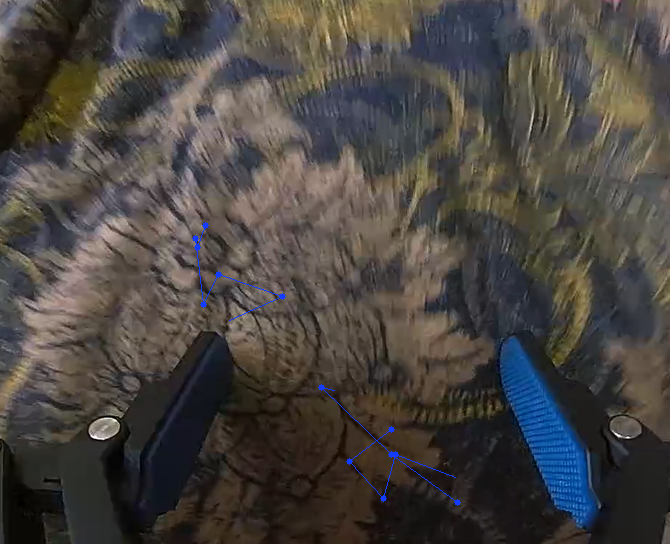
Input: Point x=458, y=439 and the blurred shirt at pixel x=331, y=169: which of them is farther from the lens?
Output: the blurred shirt at pixel x=331, y=169
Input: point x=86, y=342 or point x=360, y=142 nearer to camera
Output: point x=86, y=342
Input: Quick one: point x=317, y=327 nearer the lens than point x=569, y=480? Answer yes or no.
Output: no
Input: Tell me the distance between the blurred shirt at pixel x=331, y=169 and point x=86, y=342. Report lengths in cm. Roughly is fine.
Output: approximately 10 centimetres
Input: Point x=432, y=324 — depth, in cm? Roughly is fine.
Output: approximately 13 centimetres
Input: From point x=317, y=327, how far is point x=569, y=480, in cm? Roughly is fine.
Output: approximately 8 centimetres
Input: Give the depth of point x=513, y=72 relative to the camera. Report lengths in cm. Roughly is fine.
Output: approximately 17 centimetres
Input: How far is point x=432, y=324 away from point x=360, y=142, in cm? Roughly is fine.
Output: approximately 7 centimetres
